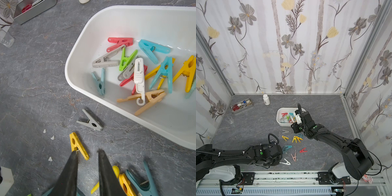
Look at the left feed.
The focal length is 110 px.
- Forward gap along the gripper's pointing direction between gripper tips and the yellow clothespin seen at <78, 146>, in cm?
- 8.6 cm
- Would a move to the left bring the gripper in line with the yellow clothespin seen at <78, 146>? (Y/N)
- Y
